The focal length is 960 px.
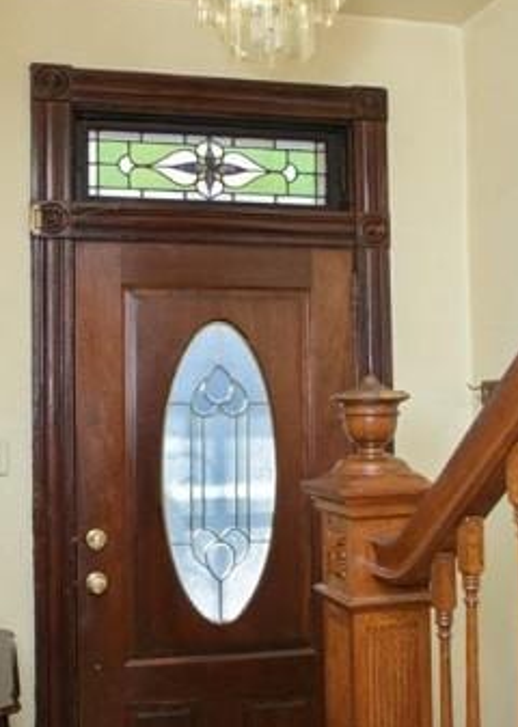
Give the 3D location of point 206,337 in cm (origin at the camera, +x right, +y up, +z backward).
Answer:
(-19, 8, -333)

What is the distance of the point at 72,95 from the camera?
3.26m

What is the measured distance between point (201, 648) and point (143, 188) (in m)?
1.60

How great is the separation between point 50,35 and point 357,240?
1260 millimetres

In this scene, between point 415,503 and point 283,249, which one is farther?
point 283,249

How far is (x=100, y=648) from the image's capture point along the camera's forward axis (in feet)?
10.2

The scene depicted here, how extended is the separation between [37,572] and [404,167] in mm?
1959

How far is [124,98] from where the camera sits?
3.31 meters

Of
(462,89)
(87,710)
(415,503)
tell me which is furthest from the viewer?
(462,89)

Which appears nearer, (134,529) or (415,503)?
(415,503)

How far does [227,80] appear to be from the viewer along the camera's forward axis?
11.2 ft

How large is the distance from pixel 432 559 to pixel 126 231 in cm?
193

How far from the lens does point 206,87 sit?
11.1 ft

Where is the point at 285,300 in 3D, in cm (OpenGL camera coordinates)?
(9, 21, -342)

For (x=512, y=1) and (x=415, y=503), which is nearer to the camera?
(x=415, y=503)

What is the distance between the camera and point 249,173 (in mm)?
3486

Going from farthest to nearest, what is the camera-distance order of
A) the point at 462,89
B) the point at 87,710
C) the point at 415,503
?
the point at 462,89, the point at 87,710, the point at 415,503

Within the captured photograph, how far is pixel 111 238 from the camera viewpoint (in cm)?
326

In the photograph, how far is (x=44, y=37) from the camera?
3294 millimetres

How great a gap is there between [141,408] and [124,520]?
0.39m

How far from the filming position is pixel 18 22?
327 cm

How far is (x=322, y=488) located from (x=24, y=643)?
1.61 m

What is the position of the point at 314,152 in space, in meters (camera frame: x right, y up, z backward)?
(0.19, 0.76, -3.60)
